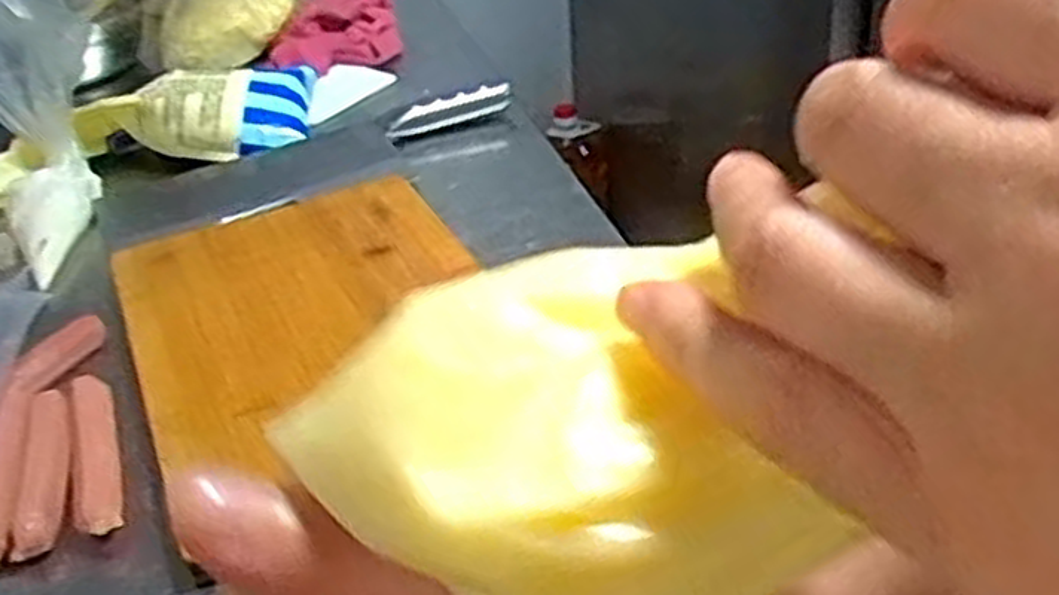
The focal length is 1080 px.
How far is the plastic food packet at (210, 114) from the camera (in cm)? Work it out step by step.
Edges: (74, 120), (308, 111)
Actual size ≈ 19.5 cm
Apparent size = √((308 - 74)² + (120 - 111)²) = 234 px
Depth = focal length × actual size / apparent size = 1080 × 19.5 / 234 = 90.0 cm
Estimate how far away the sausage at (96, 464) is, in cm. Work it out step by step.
Edges: (95, 376), (98, 536)
Actual size ≈ 7.8 cm
Apparent size = √((98 - 95)² + (536 - 376)²) = 160 px
Depth = focal length × actual size / apparent size = 1080 × 7.8 / 160 = 52.6 cm
